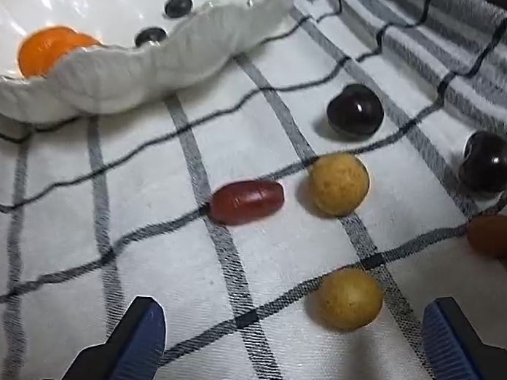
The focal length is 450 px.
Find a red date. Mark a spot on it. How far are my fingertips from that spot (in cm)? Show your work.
Where the fingertips would meet: at (291, 302), depth ≈ 13.1 cm
Red date: at (239, 202), depth ≈ 18.7 cm
Forward = object depth - fingertip depth = 18.7 - 13.1 = 5.6 cm
Right of the fingertips ≈ -2.2 cm
Down from the fingertips ≈ -2.8 cm
Straight-line distance = √(forward² + right² + down²) = √(5.6² + (-2.2)² + (-2.8)²) = 6.6 cm
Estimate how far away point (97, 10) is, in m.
0.35
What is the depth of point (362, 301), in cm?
14.6
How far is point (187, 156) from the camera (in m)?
0.23
